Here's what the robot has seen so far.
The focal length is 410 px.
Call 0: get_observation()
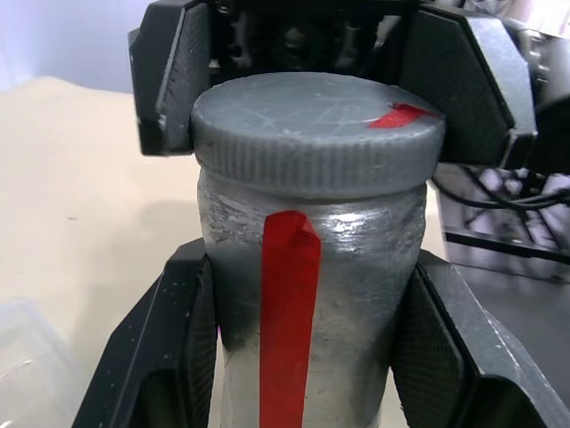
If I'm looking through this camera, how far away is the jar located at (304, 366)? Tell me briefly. About 7.3 centimeters.
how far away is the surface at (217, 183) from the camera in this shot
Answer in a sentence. It's 6.8 centimeters away.
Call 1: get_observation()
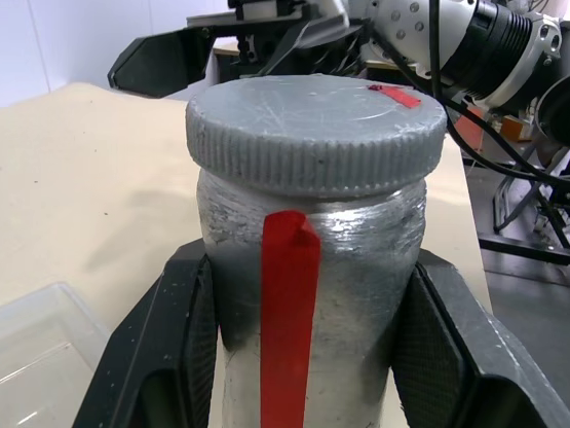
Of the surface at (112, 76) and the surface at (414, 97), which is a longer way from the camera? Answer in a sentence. The surface at (112, 76), it's more distant.
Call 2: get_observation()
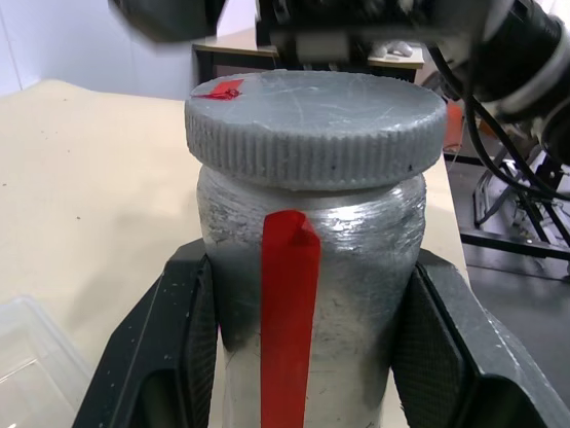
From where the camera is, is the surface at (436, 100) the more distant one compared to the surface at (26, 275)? No
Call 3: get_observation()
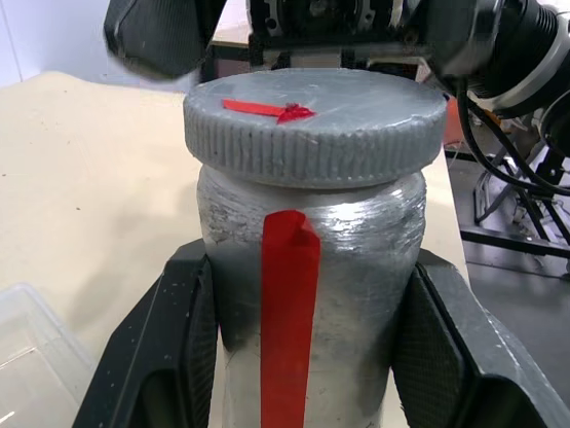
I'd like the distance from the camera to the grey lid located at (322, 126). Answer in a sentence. It's 6.0 centimeters away.
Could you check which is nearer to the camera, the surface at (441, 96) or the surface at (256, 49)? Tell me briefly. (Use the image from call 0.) The surface at (441, 96), it seems.
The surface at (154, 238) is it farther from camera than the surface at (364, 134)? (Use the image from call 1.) Yes
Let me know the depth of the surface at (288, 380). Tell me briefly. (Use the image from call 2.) Roughly 7.4 centimeters from the viewpoint.
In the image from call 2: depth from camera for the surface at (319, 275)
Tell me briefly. 6.6 centimeters.
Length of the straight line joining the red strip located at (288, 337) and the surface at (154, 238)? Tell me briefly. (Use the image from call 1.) Roughly 32.7 centimeters.
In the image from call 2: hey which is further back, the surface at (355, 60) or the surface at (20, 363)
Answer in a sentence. The surface at (20, 363) sits farther back.
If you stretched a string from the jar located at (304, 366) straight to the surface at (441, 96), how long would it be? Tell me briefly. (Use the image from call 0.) About 5.9 centimeters.
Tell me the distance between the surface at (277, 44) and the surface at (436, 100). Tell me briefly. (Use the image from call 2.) About 9.9 centimeters.
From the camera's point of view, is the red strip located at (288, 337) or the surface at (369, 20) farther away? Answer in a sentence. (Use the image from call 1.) I'd go with the surface at (369, 20).
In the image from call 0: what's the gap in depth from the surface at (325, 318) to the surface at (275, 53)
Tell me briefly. 4.8 centimeters, approximately.
